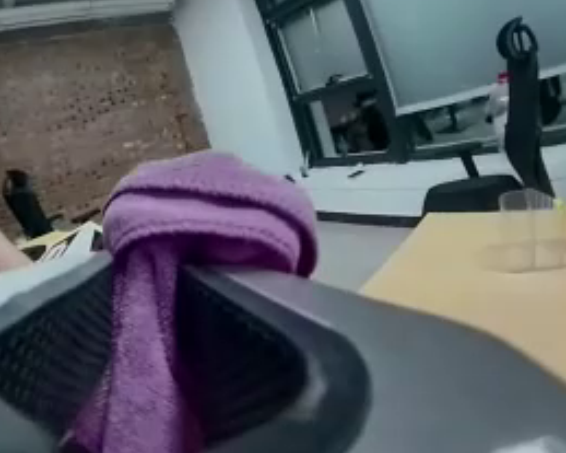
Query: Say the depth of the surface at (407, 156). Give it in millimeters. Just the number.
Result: 2606
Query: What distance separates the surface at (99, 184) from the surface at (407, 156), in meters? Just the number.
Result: 2.666
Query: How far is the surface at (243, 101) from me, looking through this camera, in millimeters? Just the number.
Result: 3042
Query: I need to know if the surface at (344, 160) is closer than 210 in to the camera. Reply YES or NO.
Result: YES
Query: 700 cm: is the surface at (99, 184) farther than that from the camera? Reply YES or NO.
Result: NO
